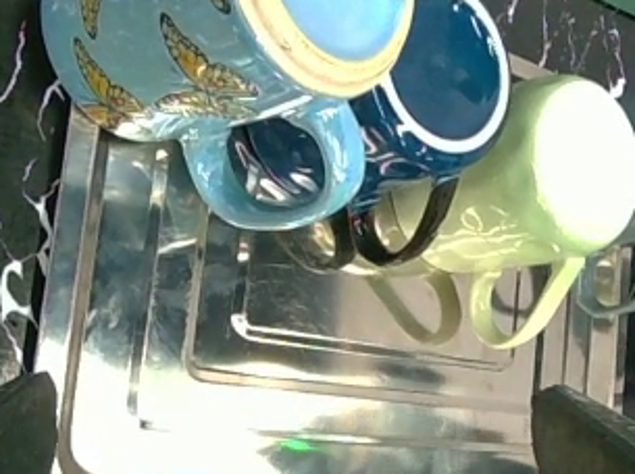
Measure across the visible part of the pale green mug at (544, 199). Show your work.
Physical size: about 13.0 cm
Endpoints: (473, 321), (606, 93)
Apparent size = sqrt((606 - 473)^2 + (321 - 93)^2) = 264 px
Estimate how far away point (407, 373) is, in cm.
41.1
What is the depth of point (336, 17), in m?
0.25
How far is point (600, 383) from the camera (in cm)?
48.9
